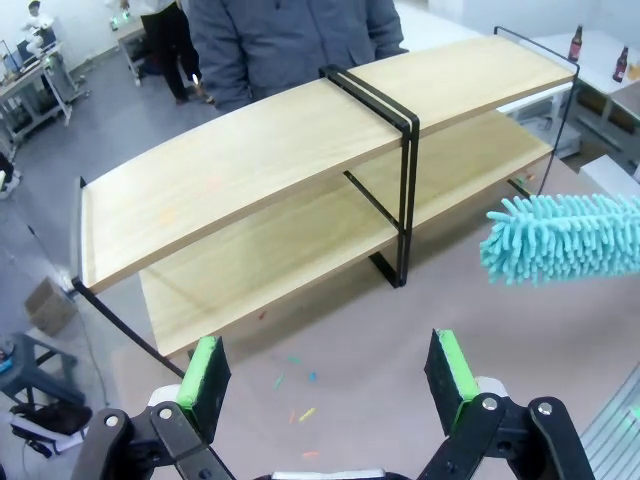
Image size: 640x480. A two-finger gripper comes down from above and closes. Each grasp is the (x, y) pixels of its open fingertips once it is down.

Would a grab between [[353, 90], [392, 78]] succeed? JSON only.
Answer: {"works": false, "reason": "finger_hits_object"}

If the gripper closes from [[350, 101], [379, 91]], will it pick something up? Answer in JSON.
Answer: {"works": true}

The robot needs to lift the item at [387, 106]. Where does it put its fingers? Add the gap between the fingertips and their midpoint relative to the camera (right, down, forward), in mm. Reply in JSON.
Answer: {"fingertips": [[350, 108], [392, 94]], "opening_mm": 66, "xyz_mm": [69, -192, 454]}

